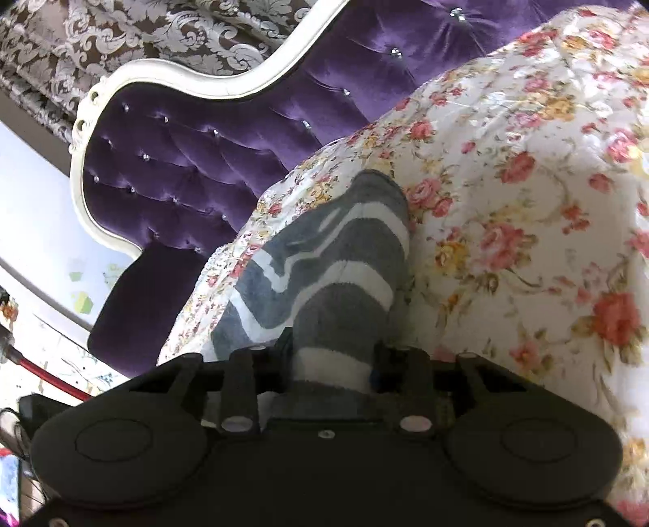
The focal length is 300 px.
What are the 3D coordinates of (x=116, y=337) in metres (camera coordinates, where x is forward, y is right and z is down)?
(0.539, -0.469, 0.159)

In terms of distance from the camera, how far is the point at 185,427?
5.1 centimetres

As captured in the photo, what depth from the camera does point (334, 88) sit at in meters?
0.36

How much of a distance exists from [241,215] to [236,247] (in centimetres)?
15.9

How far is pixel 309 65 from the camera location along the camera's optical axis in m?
0.35

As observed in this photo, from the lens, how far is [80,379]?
870mm

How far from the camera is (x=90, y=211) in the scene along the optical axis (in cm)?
56.8

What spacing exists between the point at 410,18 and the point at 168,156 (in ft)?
1.67

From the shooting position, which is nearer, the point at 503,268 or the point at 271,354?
the point at 271,354

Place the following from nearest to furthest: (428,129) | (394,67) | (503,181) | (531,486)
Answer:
(531,486) → (503,181) → (428,129) → (394,67)

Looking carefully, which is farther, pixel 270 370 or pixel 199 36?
pixel 199 36

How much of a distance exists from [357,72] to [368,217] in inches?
11.51

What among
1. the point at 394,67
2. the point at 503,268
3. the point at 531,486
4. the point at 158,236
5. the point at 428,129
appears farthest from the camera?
the point at 158,236

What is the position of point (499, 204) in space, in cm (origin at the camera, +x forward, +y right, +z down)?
(13.6, 8.8, -3.2)

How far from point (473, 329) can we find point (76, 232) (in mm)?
953

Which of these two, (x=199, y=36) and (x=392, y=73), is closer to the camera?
(x=392, y=73)

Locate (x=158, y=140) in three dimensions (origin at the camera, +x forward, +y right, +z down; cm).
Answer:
(50.8, -34.4, -25.6)

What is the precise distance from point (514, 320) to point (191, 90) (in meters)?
0.60

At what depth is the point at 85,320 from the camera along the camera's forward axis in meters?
0.65

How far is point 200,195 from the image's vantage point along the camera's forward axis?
58.3cm

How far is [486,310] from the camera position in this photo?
11.4cm

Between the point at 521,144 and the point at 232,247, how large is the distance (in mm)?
447

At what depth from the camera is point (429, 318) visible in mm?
136
